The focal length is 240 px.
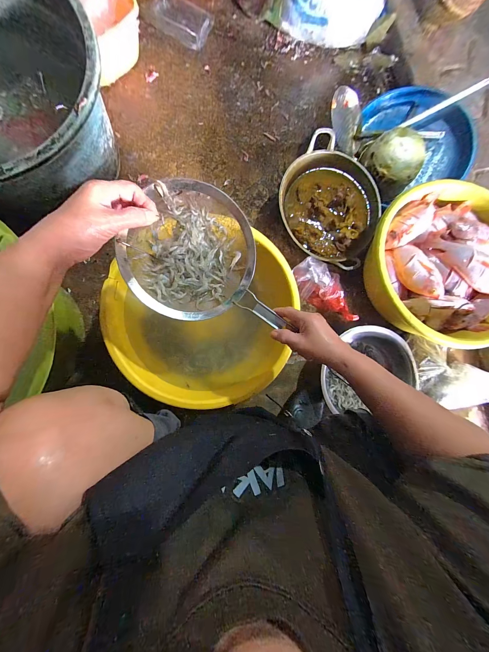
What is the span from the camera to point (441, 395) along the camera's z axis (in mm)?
703

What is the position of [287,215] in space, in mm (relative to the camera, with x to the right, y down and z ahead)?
(123, -315, 673)

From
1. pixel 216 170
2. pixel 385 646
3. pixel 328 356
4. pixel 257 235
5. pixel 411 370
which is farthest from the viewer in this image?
pixel 216 170

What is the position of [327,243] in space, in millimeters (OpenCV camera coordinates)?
(239, -237, 678)

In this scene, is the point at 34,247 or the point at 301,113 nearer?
the point at 34,247

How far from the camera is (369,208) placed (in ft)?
2.300

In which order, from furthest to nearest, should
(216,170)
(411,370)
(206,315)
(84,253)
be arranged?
(216,170) → (411,370) → (206,315) → (84,253)

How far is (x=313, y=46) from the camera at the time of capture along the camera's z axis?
0.785 meters

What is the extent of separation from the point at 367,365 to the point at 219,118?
854 mm

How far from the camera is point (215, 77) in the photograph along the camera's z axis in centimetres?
74.8

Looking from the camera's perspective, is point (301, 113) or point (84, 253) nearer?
point (84, 253)

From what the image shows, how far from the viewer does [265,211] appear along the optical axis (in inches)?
29.24

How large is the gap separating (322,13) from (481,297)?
0.923 metres

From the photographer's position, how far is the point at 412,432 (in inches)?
11.51

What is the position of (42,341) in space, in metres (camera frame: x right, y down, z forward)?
(-0.334, 0.026, 0.391)

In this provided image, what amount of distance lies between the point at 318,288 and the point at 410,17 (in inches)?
35.76

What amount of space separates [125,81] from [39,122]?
1.074ft

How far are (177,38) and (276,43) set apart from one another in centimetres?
31.5

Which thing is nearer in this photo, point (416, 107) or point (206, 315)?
point (206, 315)

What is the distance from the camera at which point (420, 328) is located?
568 millimetres

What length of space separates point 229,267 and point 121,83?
76.1cm

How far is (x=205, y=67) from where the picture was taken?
0.742 metres

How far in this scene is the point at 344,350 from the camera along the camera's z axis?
1.164ft
